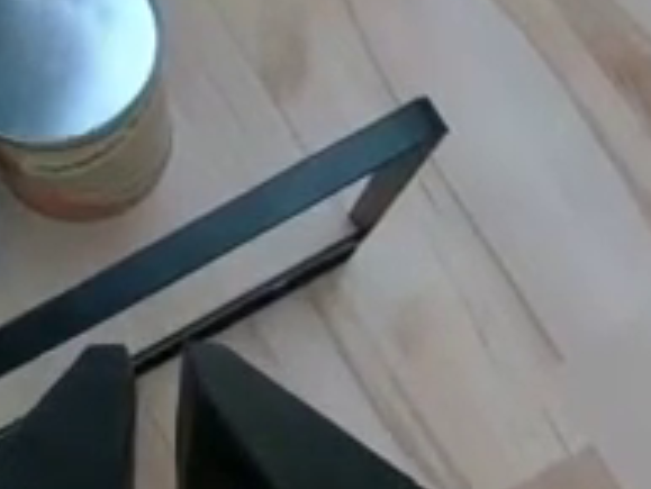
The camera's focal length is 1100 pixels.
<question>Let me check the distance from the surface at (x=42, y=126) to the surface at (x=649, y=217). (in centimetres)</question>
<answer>Best guess: 25.9 centimetres.</answer>
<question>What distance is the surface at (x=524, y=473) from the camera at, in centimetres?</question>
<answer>I'd say 44.3 centimetres.</answer>
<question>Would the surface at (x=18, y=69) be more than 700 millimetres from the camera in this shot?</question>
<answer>no</answer>
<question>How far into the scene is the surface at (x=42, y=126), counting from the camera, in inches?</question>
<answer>Close to 12.2 inches.</answer>
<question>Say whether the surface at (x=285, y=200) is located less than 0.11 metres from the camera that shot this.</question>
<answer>no</answer>
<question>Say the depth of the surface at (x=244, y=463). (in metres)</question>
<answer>0.083 metres.</answer>
